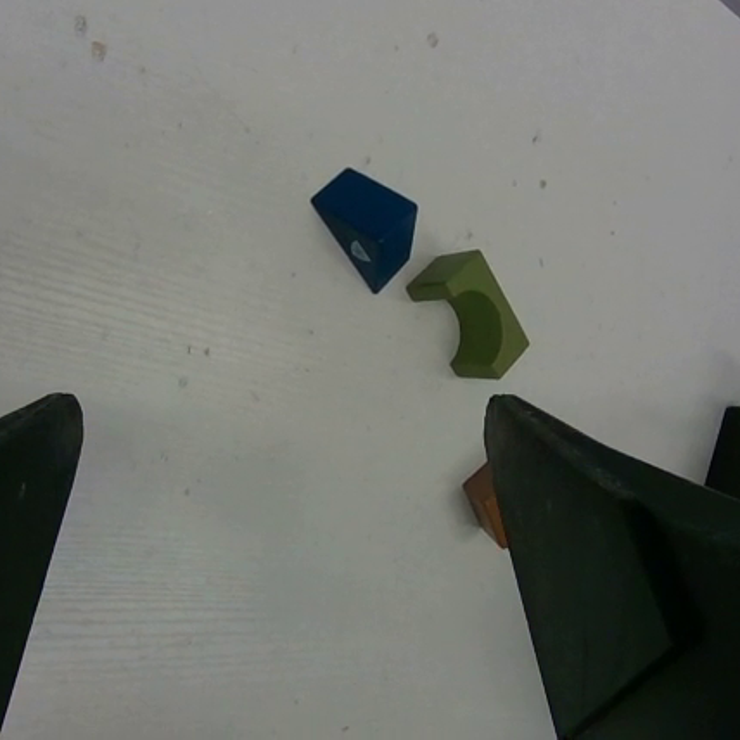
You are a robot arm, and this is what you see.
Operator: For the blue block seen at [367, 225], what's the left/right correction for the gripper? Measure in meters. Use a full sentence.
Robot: The lateral move that lines the hand up with the blue block seen at [367, 225] is 0.034 m to the right.
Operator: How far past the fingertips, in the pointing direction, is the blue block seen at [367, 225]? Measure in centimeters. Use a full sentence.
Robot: The gripper's remaining advance to be level with the blue block seen at [367, 225] is 15.9 cm.
